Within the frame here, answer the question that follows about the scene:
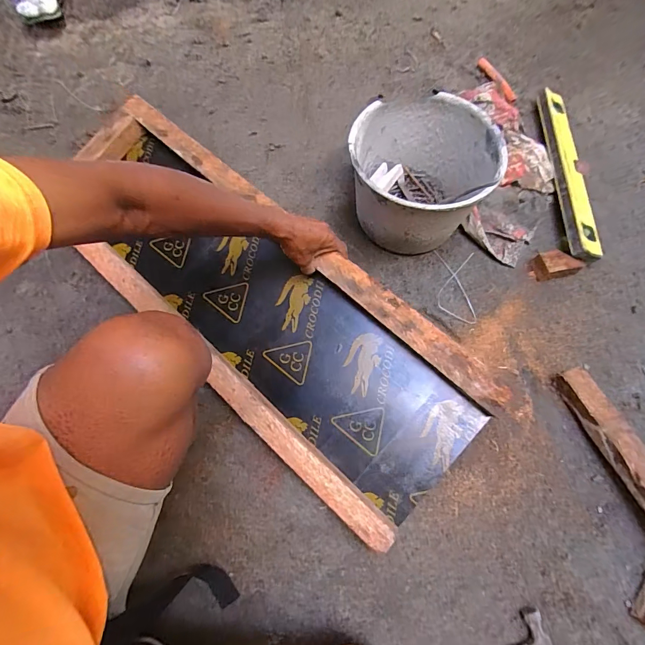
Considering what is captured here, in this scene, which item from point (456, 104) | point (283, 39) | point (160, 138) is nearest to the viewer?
point (456, 104)

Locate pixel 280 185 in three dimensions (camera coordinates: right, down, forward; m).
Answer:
(-0.098, -0.319, 0.868)

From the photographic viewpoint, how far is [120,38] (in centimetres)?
99.3

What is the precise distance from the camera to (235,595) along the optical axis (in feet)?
1.86

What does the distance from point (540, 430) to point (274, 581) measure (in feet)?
1.68

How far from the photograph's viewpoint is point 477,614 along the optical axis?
56.3cm

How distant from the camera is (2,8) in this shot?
1.01m

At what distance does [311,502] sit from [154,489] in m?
0.33

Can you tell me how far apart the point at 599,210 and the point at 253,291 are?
2.659ft

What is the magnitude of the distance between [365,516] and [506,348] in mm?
411

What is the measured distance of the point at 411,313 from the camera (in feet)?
2.00

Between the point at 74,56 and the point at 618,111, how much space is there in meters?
1.42

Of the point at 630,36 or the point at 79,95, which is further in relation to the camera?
the point at 630,36

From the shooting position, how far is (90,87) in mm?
940

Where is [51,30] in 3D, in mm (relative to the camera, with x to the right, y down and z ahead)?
(-708, -762, 974)

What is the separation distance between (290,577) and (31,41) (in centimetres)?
138.2

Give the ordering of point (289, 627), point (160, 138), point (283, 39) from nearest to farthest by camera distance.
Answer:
point (289, 627) < point (160, 138) < point (283, 39)

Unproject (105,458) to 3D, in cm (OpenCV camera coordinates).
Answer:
(-18.7, 11.8, 32.2)

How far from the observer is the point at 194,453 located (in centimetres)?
64.4

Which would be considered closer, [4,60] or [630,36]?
[4,60]

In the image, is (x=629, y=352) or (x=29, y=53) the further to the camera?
(x=29, y=53)

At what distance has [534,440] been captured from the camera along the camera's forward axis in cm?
65.5

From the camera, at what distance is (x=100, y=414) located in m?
0.31
